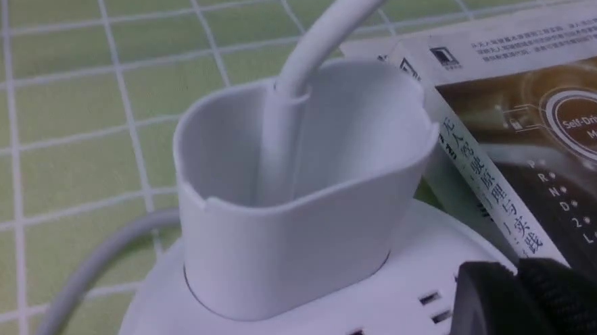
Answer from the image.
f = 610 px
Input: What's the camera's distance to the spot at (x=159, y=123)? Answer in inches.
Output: about 10.4 inches
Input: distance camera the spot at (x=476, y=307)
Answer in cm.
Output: about 10.4 centimetres
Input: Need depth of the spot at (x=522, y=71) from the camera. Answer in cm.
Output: about 25.2 centimetres
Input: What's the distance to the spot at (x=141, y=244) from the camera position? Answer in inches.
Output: about 8.8 inches
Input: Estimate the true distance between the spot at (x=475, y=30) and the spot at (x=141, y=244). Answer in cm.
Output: about 16.7 centimetres
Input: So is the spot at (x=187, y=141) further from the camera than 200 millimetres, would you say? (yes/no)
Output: no
